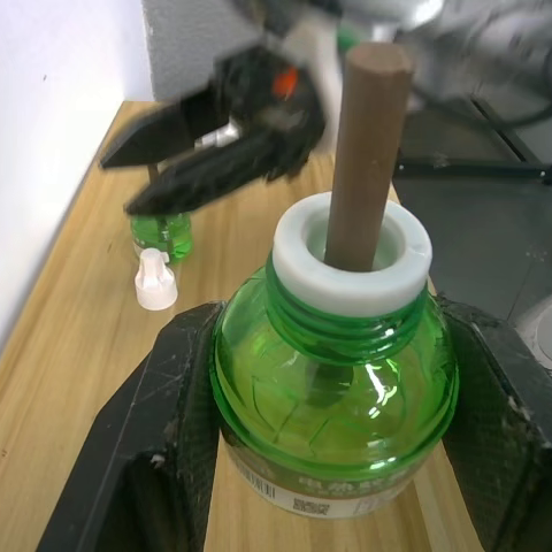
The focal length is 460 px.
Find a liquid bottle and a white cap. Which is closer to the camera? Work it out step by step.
Liquid bottle: at (336, 390), depth ≈ 6.9 cm
White cap: at (156, 282), depth ≈ 28.9 cm
Comparison: 6.9 < 28.9
Answer: liquid bottle
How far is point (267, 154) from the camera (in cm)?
19.4
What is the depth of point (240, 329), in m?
0.074
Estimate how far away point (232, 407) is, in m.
0.073
